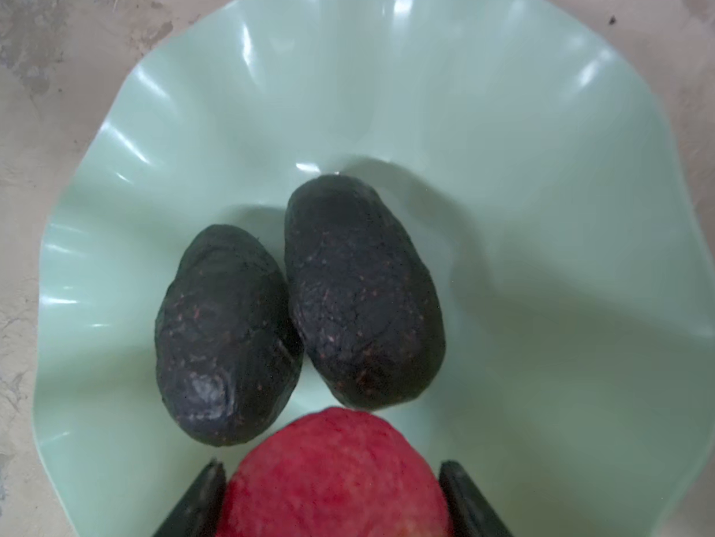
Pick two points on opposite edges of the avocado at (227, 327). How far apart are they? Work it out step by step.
True size ≈ 8.2 cm
Edge pixels: (224, 225), (231, 444)
Size in the image = √((231 − 224)² + (444 − 225)²) = 219 px
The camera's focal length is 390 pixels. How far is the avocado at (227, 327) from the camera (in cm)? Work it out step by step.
Distance from the camera = focal length × true size / size in the image = 390 × 8.2 / 219 = 14.6 cm
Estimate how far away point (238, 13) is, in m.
0.160
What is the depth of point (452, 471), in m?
0.089
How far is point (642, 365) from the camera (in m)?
0.103
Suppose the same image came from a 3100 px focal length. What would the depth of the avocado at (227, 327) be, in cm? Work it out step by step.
Distance from the camera = focal length × true size / size in the image = 3100 × 8.2 / 219 = 116.1 cm
